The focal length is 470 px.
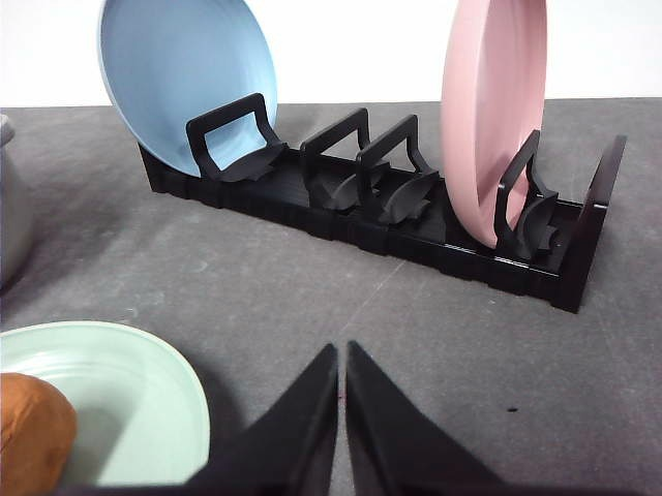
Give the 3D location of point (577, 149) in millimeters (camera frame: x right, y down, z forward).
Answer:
(264, -109, 523)

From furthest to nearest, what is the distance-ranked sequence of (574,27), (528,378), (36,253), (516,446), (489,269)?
(574,27), (36,253), (489,269), (528,378), (516,446)

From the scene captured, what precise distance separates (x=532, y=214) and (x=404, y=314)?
0.137m

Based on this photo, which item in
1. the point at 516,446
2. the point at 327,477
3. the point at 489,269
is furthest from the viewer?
the point at 489,269

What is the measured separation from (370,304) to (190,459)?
0.489ft

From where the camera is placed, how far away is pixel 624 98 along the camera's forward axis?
66.5cm

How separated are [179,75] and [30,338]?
28.3 cm

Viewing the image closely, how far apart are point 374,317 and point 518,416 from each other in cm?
10.5

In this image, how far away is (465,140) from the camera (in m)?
0.252

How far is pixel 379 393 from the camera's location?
0.095 meters

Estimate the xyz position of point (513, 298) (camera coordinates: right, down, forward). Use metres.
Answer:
(0.118, 0.035, 0.320)

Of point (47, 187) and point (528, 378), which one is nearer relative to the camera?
point (528, 378)

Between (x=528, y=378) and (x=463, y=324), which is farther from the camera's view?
(x=463, y=324)

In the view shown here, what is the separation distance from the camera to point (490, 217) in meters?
0.331

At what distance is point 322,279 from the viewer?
0.346 m

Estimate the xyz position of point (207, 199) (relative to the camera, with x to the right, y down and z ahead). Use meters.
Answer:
(-0.127, -0.045, 0.447)

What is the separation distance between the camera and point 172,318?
31.7 cm

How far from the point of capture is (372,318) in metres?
0.309

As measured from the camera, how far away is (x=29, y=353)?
27.3 centimetres

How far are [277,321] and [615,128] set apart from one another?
0.496 m

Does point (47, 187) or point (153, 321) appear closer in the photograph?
point (153, 321)

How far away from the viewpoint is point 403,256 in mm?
362

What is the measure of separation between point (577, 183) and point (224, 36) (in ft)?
1.259
